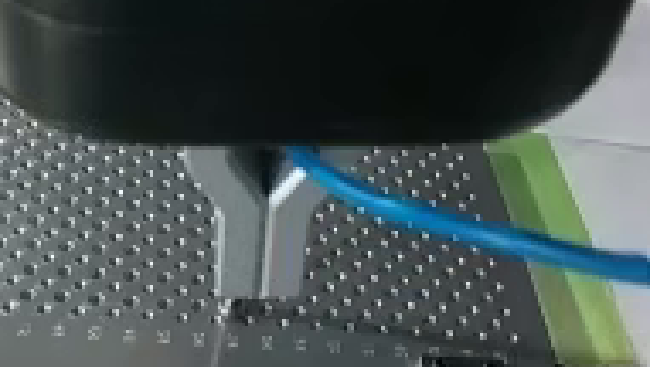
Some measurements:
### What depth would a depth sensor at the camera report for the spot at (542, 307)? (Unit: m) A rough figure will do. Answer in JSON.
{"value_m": 0.66}

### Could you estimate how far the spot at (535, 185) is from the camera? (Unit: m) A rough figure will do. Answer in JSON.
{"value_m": 0.75}

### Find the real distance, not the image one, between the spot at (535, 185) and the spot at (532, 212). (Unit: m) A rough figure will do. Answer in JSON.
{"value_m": 0.03}

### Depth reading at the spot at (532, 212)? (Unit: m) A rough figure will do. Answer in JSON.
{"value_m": 0.73}

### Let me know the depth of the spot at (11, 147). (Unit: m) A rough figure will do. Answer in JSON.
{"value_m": 0.66}

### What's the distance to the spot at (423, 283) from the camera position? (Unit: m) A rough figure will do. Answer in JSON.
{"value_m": 0.66}

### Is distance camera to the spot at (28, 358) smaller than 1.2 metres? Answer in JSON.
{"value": true}

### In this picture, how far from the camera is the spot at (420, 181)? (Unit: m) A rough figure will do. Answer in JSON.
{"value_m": 0.73}

